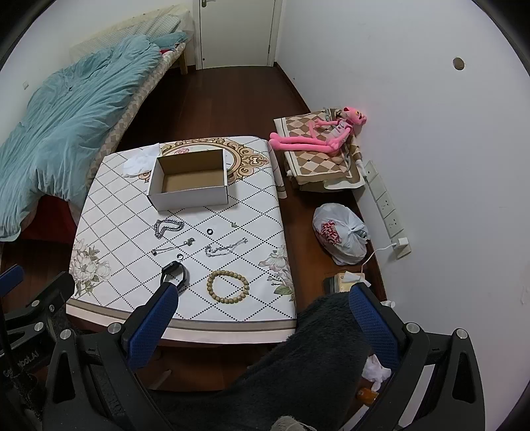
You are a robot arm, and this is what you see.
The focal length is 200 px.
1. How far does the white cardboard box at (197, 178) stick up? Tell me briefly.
It's 7.1 cm tall.
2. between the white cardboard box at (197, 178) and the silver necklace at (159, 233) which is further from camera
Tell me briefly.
The white cardboard box lies farther out.
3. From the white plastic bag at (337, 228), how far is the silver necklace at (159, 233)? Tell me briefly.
Estimated: 63.7 cm.
